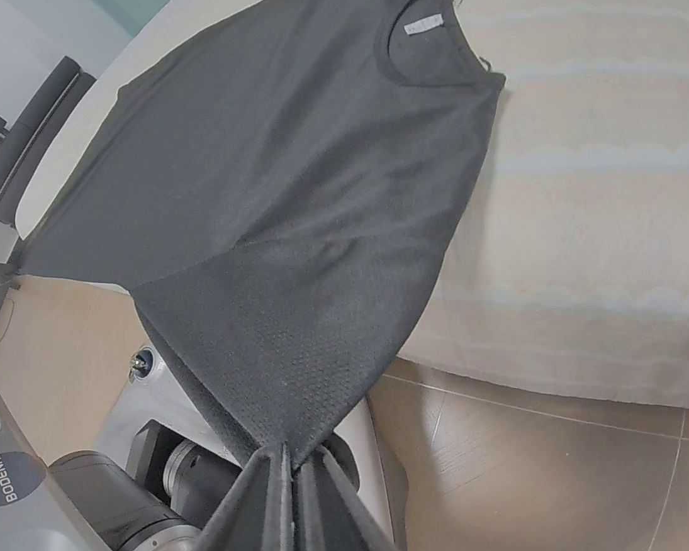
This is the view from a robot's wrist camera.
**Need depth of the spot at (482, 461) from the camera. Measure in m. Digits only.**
0.453

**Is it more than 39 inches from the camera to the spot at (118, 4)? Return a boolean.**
True

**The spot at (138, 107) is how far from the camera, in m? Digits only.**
0.392

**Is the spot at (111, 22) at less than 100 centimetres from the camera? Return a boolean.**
False

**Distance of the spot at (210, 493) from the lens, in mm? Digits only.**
370

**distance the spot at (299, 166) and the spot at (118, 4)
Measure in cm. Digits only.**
287.8

